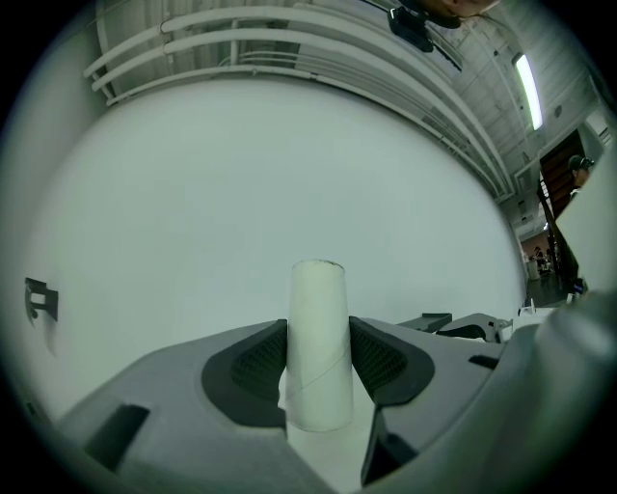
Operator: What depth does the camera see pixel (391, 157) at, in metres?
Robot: The estimated depth of pixel (391, 157) from the camera is 0.584 metres.
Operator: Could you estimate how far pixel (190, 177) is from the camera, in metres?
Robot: Seen from the camera, pixel (190, 177) lies at a depth of 0.311 metres.
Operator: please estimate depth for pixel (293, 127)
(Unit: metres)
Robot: From the lens, pixel (293, 127) is about 0.483 metres away.
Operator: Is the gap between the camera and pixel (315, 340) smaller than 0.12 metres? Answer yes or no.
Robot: Yes
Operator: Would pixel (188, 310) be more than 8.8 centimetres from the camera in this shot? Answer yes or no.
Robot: Yes
